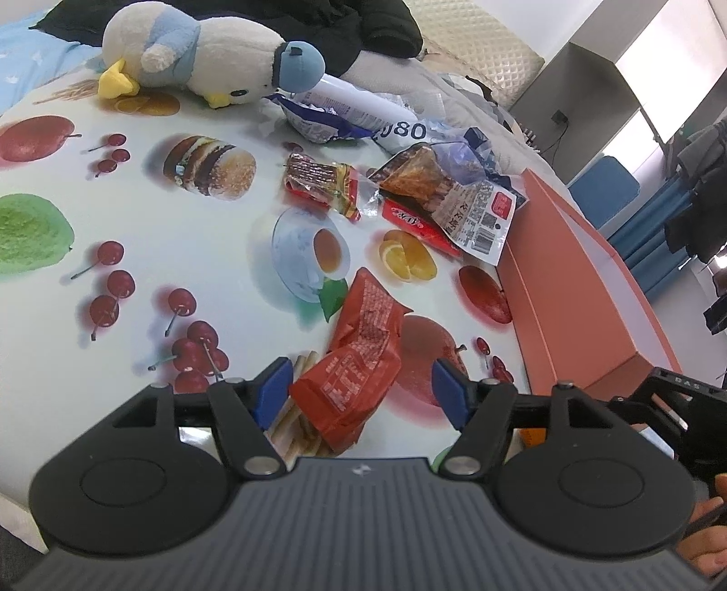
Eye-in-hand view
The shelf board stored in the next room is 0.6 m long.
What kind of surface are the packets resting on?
They are on a white surface printed with pictures of fruit and other food.
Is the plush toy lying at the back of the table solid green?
No, the plush toy is mostly white with blue and yellow parts.
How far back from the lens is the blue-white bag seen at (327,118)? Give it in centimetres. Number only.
34.0
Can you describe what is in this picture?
A black gripper reaches toward a red packet on a food-print tabletop, with more wrappers, a plush toy and a reddish box around it.
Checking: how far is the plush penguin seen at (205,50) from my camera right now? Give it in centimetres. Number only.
25.8
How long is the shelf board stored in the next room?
The shelf board is 0.6 m long.
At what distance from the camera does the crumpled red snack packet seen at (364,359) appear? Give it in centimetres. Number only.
15.3
